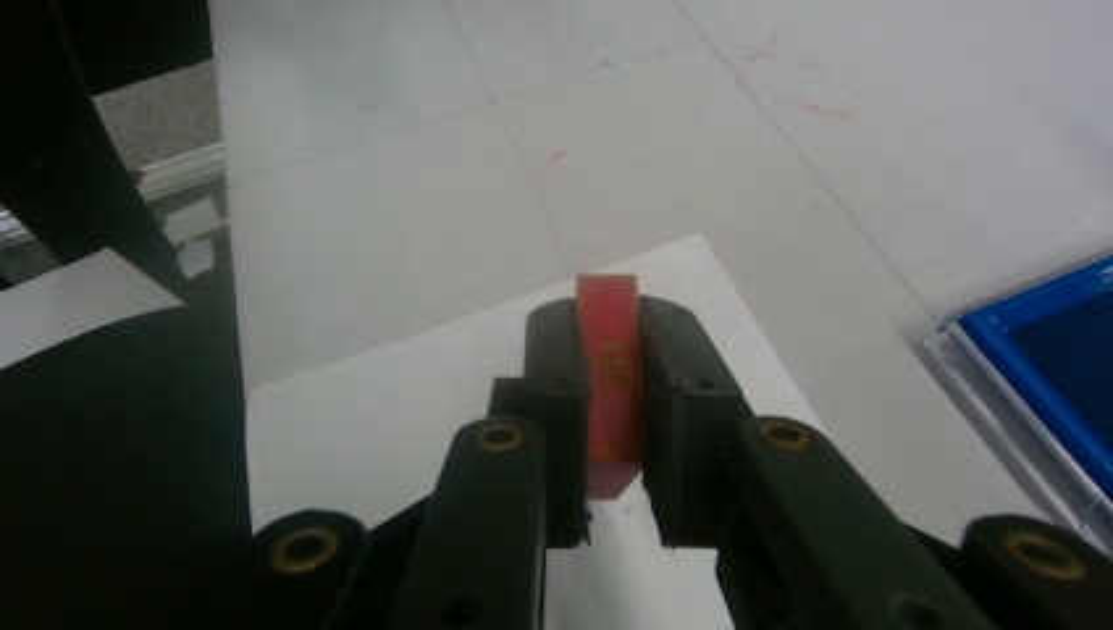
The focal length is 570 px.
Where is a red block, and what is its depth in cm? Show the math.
Position in the image: (605, 292)
Endpoints: (606, 275), (616, 495)
Size in the image = sqrt((616 - 606)^2 + (495 - 275)^2) = 220 px
Real size: about 4.1 cm
Depth = focal length * real size / size in the image = 570 * 4.1 / 220 = 10.6 cm
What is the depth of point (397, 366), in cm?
17.1
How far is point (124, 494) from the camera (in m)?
0.159
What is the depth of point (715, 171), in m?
0.199
